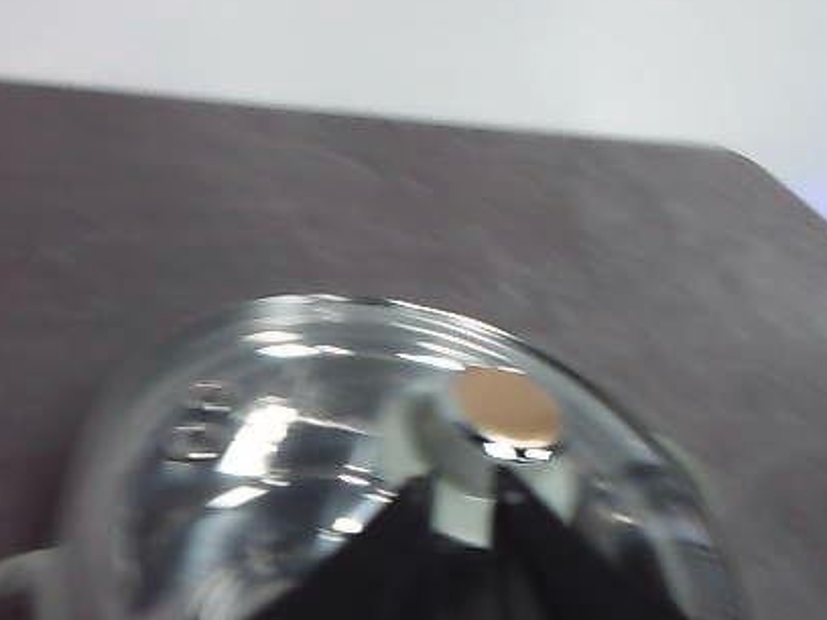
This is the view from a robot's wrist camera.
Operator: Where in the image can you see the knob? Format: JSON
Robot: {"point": [509, 409]}
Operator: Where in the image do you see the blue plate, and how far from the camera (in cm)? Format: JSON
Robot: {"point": null, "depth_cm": null}
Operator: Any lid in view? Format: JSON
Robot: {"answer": true}
